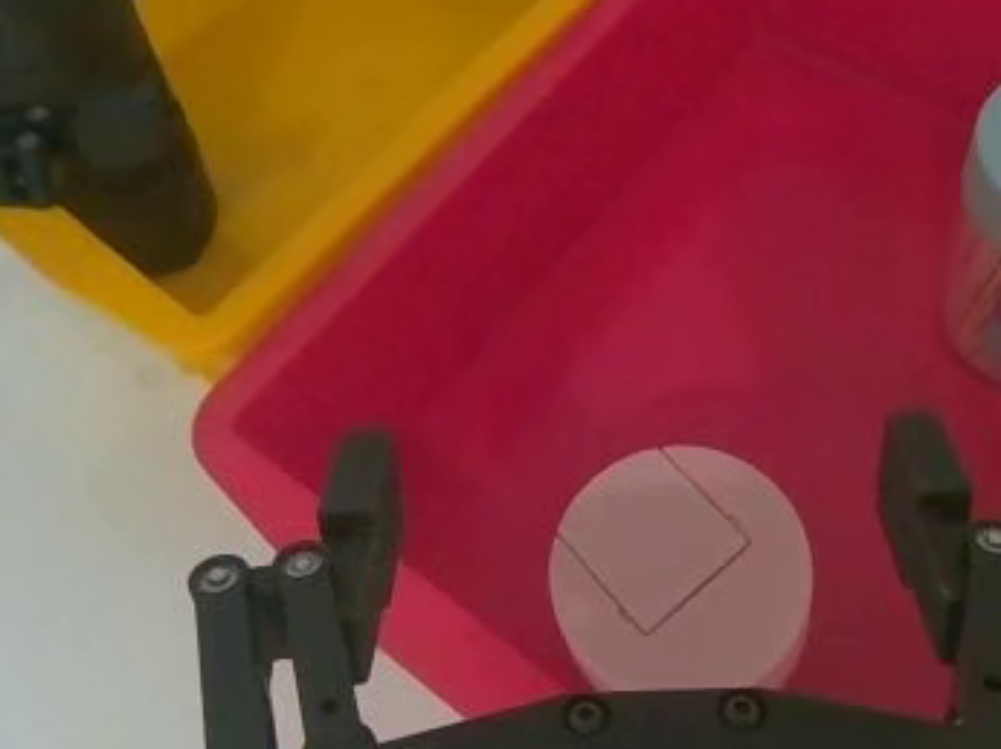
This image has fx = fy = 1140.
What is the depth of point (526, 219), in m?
0.319
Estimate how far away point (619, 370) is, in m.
0.327
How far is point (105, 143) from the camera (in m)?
0.275
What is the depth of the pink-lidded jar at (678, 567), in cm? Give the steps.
Physical size ~ 4.9 cm
Edges: (549, 571), (810, 564)
Size in the image = sqrt((810 - 549)**2 + (571 - 564)**2) = 261 px
Distance from the camera = focal length * physical size / size in the image = 1140 * 4.9 / 261 = 21.4 cm
